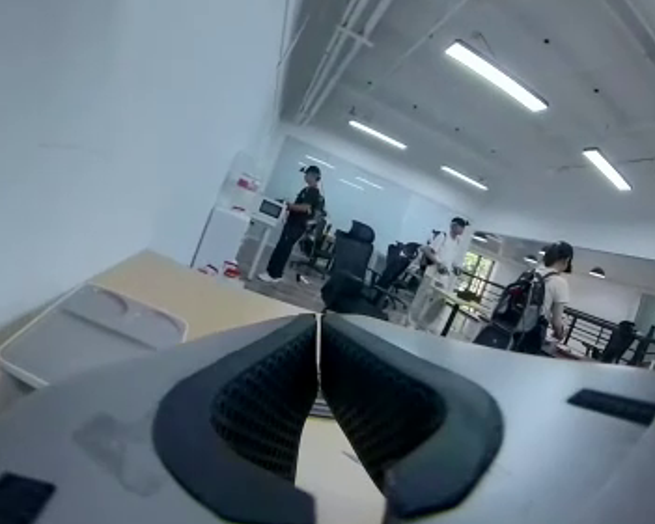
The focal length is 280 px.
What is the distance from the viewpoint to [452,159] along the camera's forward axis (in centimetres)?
463.3

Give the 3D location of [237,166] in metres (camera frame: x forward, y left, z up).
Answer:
(1.881, 0.651, 0.666)

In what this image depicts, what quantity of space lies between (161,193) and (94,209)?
0.373 m

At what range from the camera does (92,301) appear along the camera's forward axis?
380 millimetres

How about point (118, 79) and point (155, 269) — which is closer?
point (118, 79)

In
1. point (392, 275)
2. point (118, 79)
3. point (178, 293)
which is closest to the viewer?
point (118, 79)

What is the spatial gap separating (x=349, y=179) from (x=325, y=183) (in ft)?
1.316

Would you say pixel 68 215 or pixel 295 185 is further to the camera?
pixel 295 185

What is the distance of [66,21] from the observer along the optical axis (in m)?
0.172

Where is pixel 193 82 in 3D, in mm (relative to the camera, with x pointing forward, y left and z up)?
(631, 386, 488)

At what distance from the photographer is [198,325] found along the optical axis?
643 millimetres

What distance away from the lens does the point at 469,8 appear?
73.23 inches

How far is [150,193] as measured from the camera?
71.8 centimetres

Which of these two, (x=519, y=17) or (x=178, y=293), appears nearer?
(x=178, y=293)

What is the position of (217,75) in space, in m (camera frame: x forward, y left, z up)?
(0.777, 0.385, 0.625)

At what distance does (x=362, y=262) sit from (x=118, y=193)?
91.58 inches

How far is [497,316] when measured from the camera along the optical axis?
1887 mm

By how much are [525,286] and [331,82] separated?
2959mm

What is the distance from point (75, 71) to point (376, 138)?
15.111ft

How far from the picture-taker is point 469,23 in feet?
6.782

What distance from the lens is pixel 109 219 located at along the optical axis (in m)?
0.545

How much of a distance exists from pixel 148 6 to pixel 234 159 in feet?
5.430

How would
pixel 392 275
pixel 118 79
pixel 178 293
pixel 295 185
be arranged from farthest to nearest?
pixel 295 185 > pixel 392 275 > pixel 178 293 > pixel 118 79
